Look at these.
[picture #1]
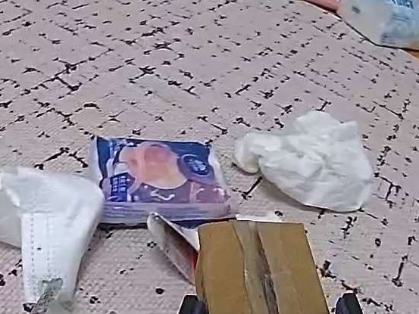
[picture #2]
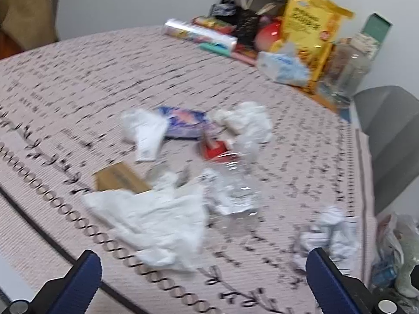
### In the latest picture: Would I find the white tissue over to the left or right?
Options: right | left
left

